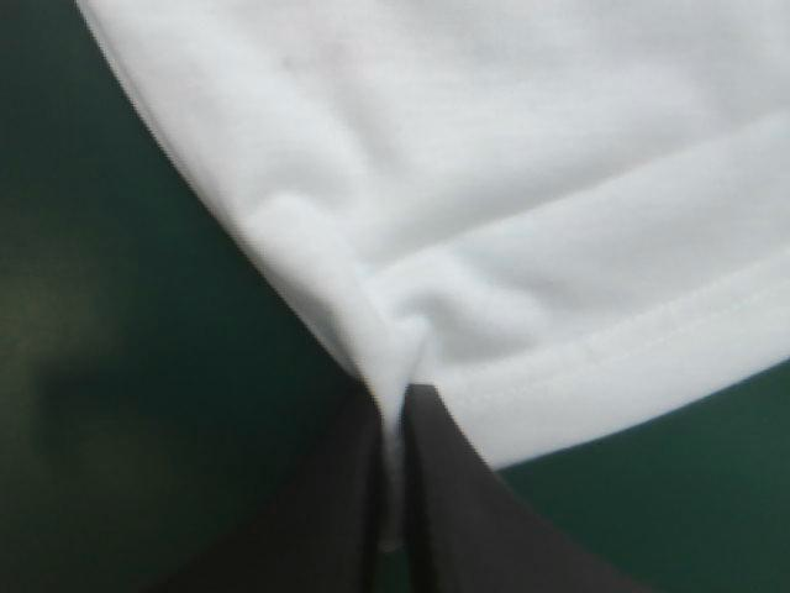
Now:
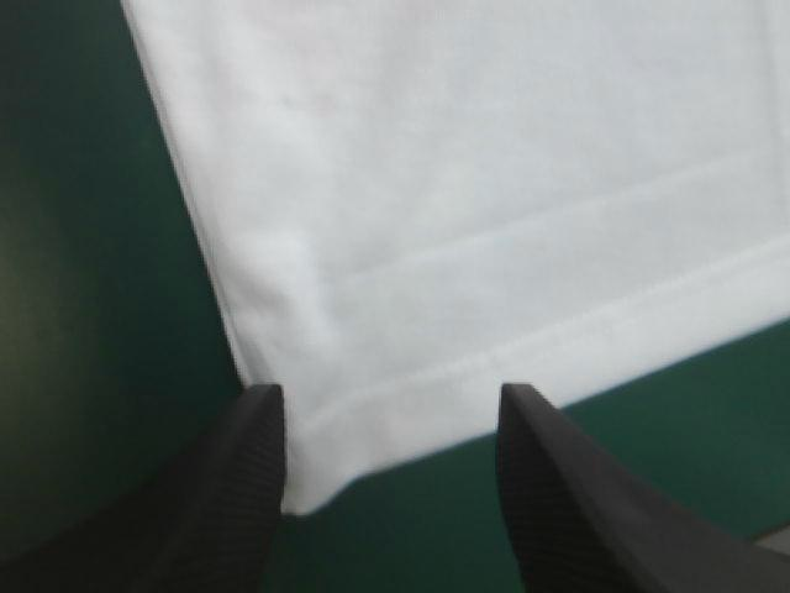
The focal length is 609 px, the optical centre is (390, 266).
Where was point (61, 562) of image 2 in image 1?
on the gripper
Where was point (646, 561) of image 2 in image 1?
on the gripper
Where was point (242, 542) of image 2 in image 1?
on the gripper
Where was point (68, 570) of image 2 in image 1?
on the gripper
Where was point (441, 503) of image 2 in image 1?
out of view
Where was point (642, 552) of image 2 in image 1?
on the gripper
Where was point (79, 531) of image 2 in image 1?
on the gripper
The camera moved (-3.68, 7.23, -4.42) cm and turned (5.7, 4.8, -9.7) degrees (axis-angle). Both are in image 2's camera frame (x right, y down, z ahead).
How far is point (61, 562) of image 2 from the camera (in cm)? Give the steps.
Same point in image 1: it moves with the camera, so can't triangulate
Estimated depth ≈ 6.3 cm
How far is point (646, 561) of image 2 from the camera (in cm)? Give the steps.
Same point in image 1: it moves with the camera, so can't triangulate
Estimated depth ≈ 6.3 cm
